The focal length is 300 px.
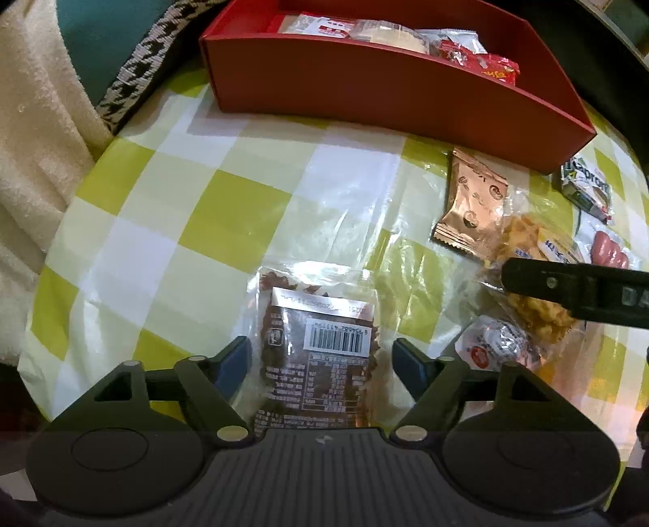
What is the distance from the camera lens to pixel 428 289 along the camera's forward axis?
17.6cm

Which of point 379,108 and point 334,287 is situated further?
point 379,108

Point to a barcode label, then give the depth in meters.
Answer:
[336, 338], 0.142 meters

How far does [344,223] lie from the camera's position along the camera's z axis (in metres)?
0.181

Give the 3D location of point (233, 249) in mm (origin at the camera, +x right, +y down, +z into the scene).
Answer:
(-52, -15, 173)

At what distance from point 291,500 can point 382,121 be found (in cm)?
21.8

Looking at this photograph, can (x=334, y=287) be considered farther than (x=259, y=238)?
No

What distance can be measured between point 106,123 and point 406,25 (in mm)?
312

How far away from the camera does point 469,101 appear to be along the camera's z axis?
0.158m

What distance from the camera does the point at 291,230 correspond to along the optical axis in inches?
7.02

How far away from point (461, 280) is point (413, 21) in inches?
11.31

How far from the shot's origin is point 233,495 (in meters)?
0.041

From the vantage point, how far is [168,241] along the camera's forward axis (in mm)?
171

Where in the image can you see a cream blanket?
[32, 141]

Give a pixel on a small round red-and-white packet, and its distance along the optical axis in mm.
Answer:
(492, 343), 161 mm

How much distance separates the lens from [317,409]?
0.134 meters

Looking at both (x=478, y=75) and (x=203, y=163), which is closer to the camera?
(x=478, y=75)

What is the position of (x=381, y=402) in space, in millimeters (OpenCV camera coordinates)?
(34, 73, 160)

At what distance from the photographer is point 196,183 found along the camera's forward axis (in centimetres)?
18.1

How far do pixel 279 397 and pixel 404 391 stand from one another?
7.4 cm

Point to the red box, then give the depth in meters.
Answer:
(385, 85), 0.161 meters
